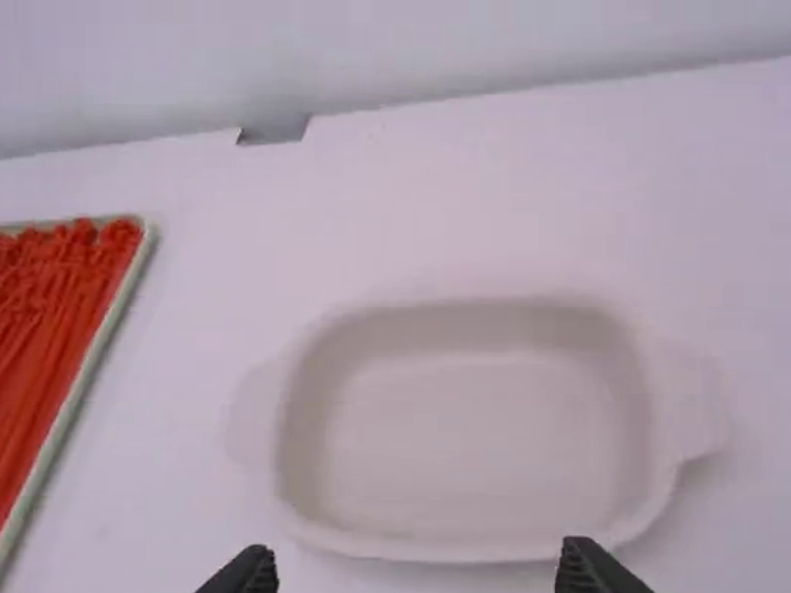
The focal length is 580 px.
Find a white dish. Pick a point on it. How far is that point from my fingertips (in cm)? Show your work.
Where the fingertips would meet: at (419, 573), depth ≈ 9.5 cm
White dish: at (453, 431), depth ≈ 31.6 cm
Forward = object depth - fingertip depth = 31.6 - 9.5 = 22.1 cm
Right of the fingertips ≈ 2.0 cm
Down from the fingertips ≈ 0.4 cm
Straight-line distance = sqrt(forward^2 + right^2 + down^2) = sqrt(22.1^2 + 2.0^2 + 0.4^2) = 22.2 cm
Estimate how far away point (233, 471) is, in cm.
33.1
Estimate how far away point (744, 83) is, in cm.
43.4
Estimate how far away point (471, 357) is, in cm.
33.9
